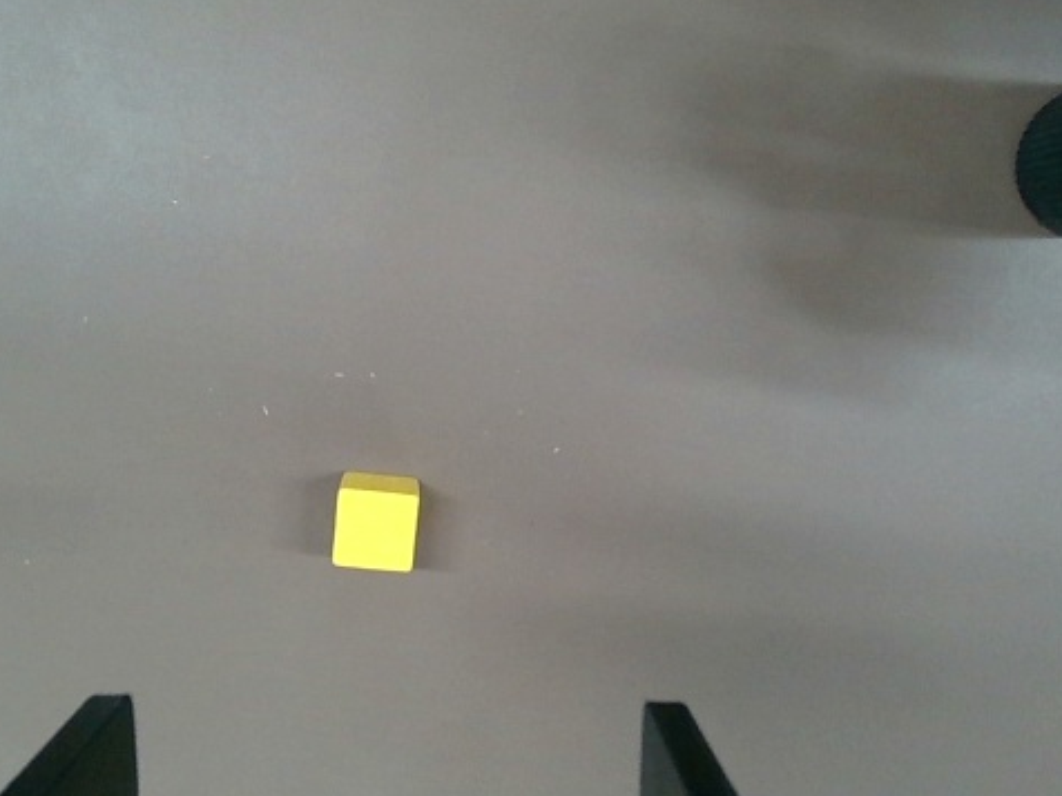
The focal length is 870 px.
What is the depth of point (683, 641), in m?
0.599
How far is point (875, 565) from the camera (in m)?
0.594
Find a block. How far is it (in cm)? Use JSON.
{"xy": [375, 511], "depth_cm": 53.4}
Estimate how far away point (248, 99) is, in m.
0.541
